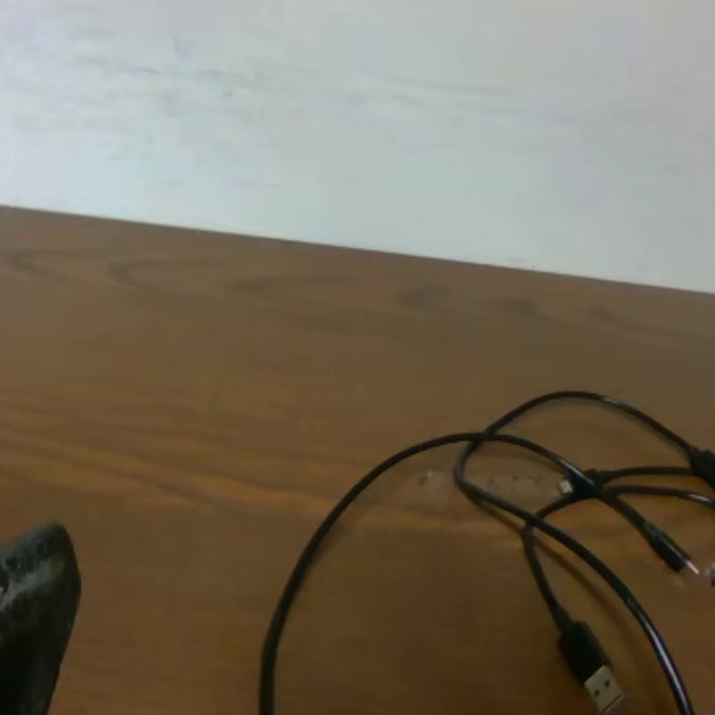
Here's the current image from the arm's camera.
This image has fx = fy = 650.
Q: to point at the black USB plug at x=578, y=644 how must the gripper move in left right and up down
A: Right 3.1 inches / down 5.8 inches.
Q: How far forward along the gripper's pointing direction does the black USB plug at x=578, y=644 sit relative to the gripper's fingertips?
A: 4.8 inches.
